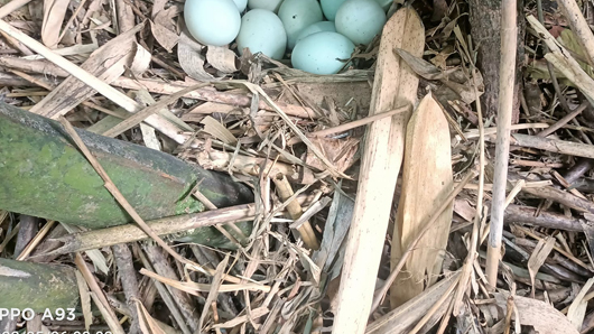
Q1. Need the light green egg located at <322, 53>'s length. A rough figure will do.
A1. Around 5 cm long.

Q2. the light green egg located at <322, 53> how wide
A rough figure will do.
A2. Just about 4 cm.

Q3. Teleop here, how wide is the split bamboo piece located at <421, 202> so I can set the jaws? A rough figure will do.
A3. 4 cm or so.

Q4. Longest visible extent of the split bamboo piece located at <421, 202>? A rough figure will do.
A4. It's about 15 cm long.

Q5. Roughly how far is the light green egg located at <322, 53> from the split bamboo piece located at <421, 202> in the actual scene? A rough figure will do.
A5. ~17 cm

